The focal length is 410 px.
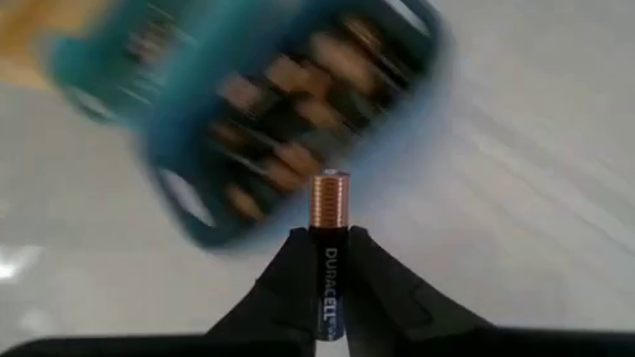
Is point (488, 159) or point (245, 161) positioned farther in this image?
point (245, 161)

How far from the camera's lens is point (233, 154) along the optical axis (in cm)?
25.4

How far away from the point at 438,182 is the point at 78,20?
256mm

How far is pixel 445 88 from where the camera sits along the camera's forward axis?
9.35 inches

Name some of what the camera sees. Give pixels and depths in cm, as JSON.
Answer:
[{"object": "grey-blue tray", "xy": [278, 92], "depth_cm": 24.4}]

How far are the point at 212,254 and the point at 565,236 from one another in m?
0.20

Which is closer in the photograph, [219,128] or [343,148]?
[343,148]

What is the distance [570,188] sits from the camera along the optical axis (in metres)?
0.21

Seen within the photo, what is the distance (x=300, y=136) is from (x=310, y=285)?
176 millimetres

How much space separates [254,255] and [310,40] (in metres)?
0.14

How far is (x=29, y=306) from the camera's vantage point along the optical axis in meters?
0.31

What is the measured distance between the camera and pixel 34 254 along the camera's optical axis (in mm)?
314

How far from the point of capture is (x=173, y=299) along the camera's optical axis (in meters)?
0.27

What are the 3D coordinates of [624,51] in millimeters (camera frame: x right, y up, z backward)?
(151, 63, -214)

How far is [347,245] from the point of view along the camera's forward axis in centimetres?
9.2

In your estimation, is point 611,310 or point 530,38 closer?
point 611,310

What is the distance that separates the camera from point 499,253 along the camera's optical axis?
0.709ft

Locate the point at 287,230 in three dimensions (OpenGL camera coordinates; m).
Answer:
(-0.018, -0.031, -0.242)
